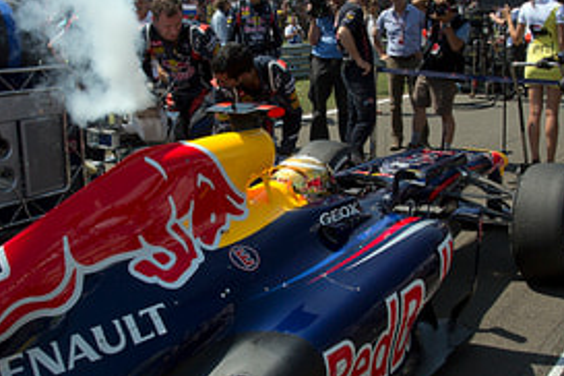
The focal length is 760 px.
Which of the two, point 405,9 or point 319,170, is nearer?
point 319,170

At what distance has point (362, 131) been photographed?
7.85m

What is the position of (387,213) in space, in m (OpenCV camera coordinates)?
(0.55, 0.14, 4.16)

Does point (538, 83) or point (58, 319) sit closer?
point (58, 319)

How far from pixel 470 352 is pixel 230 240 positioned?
5.38ft

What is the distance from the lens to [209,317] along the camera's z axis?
2.70m

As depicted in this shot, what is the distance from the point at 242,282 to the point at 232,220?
0.83ft

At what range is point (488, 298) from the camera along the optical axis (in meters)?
4.68

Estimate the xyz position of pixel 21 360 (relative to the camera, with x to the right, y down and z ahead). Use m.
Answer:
(-0.77, 0.51, 2.16)

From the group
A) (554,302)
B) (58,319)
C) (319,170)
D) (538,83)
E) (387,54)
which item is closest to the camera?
(58,319)

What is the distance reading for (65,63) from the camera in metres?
6.74

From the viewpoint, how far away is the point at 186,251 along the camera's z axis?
8.88ft

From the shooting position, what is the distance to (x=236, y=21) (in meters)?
8.35

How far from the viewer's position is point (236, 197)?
303 cm

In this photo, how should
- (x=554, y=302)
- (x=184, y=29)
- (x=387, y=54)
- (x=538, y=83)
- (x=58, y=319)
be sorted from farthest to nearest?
(x=387, y=54) > (x=538, y=83) > (x=184, y=29) > (x=554, y=302) > (x=58, y=319)

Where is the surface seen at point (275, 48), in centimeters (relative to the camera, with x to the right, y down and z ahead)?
(-9, -158, 881)

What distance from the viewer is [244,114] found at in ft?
12.1

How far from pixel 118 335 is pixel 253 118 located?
165cm

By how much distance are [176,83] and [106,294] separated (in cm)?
419

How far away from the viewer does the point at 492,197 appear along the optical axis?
5664 millimetres

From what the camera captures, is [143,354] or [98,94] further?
[98,94]

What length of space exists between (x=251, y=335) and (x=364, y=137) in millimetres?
5352

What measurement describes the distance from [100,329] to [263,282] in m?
0.81
